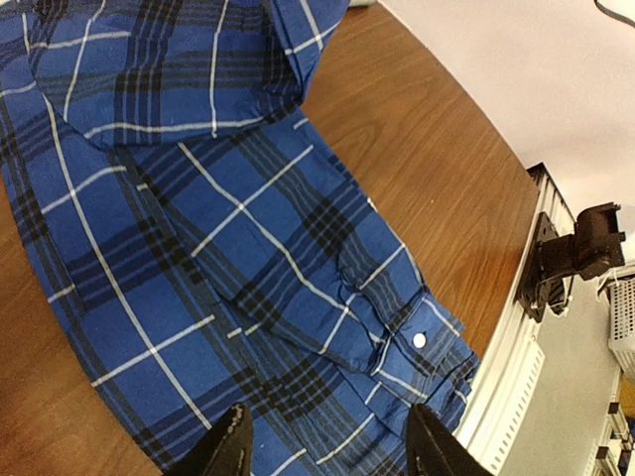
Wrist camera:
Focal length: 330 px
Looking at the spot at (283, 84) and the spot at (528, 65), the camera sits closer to the spot at (283, 84).
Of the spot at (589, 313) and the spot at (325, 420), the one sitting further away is the spot at (589, 313).
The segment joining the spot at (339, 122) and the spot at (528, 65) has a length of 0.372 meters.
